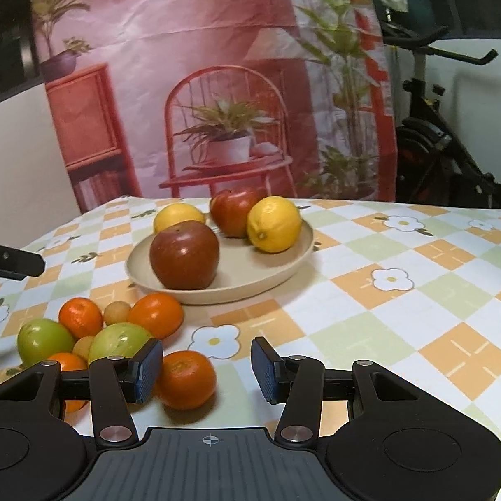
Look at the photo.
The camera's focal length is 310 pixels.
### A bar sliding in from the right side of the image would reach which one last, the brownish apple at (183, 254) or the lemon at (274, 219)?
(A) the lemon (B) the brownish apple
B

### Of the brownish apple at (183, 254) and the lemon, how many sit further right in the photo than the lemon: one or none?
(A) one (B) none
B

